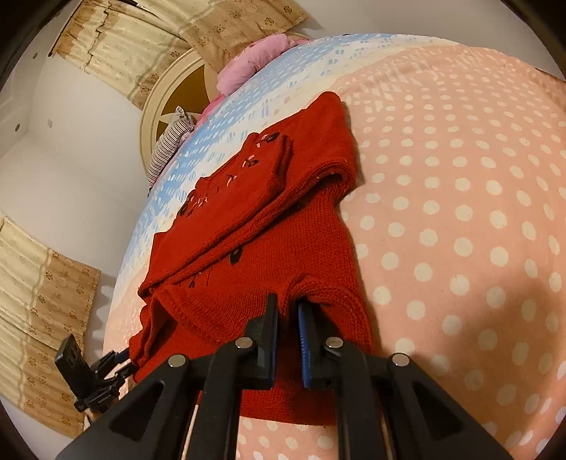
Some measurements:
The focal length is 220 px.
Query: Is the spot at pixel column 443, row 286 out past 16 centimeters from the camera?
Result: no
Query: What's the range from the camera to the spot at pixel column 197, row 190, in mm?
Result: 403 millimeters
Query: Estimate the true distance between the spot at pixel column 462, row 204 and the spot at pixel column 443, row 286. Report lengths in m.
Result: 0.049 meters
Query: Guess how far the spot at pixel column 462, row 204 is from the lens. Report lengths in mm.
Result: 89 millimeters
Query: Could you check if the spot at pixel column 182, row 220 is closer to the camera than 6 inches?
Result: no
